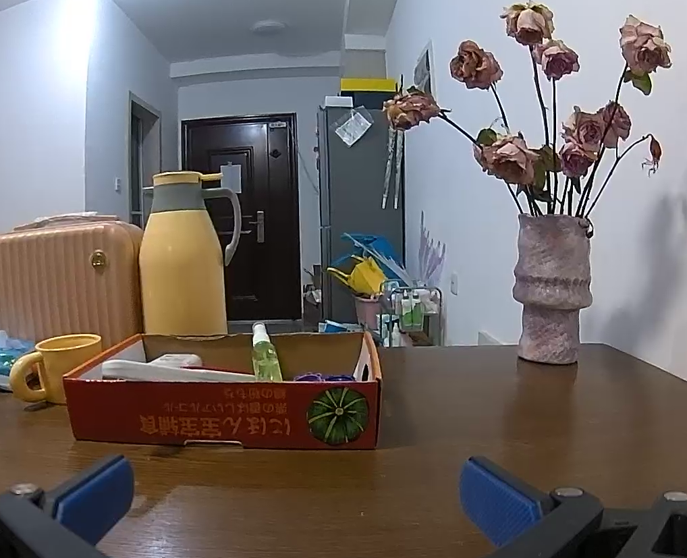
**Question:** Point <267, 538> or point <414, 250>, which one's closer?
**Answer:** point <267, 538>

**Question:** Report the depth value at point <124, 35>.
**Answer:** 3.26 meters

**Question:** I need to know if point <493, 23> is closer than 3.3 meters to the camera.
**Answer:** yes

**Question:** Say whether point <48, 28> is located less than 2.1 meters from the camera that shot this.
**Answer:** no

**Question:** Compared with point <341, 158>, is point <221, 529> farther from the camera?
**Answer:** no

